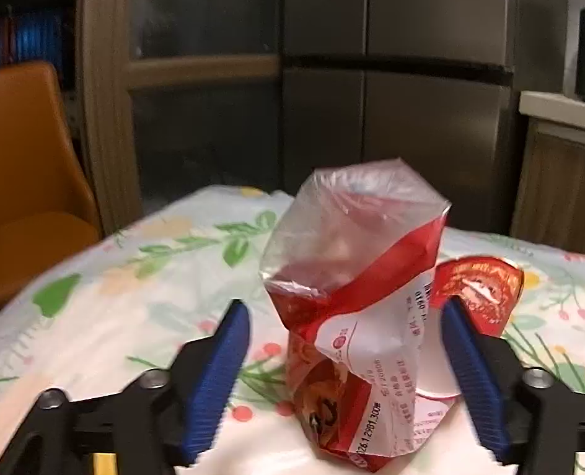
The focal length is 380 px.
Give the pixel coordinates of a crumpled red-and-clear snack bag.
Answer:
(357, 314)

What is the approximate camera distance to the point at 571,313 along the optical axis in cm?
24.5

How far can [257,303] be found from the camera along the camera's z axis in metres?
0.285

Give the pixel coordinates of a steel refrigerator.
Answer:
(401, 4)

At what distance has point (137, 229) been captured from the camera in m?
0.420

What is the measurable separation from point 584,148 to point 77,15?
125.2cm

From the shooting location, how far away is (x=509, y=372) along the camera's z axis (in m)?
0.075

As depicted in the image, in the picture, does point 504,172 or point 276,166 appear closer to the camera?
point 504,172

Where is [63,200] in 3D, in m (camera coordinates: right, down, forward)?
(-0.680, -0.095, 0.961)

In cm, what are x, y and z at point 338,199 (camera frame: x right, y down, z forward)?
(1.8, -1.5, 14.7)

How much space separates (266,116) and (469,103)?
0.703 m

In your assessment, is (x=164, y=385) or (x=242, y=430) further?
(x=242, y=430)

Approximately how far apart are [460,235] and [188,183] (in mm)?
899

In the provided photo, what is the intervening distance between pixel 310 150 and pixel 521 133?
0.606 m

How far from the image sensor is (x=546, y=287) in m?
0.281

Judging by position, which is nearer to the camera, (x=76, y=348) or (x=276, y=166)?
(x=76, y=348)

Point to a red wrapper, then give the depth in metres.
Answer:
(481, 288), 0.178 metres

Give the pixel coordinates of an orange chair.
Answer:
[10,189]

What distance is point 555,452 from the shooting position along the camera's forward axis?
48 mm

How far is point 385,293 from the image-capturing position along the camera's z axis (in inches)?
5.16

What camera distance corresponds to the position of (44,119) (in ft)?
2.940
